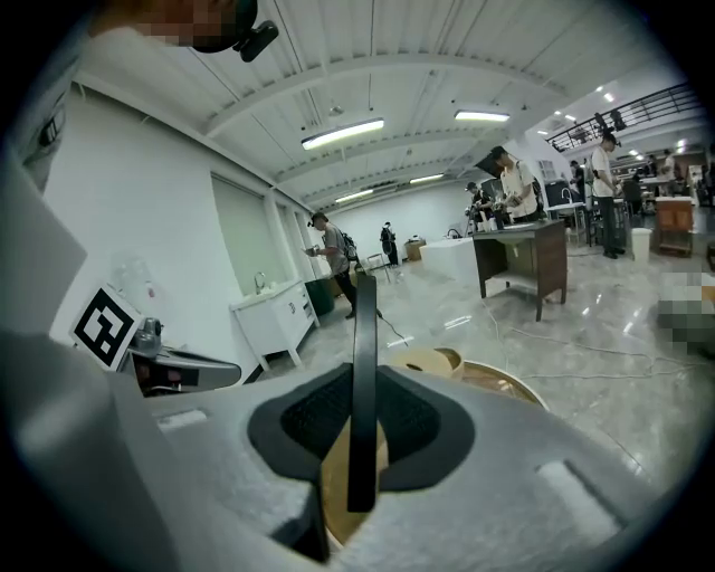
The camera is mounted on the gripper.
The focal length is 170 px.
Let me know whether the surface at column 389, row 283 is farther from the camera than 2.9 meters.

Yep

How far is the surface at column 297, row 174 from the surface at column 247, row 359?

3.40 meters

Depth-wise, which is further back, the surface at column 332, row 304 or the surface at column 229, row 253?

The surface at column 332, row 304

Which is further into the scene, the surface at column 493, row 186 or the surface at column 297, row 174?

The surface at column 493, row 186

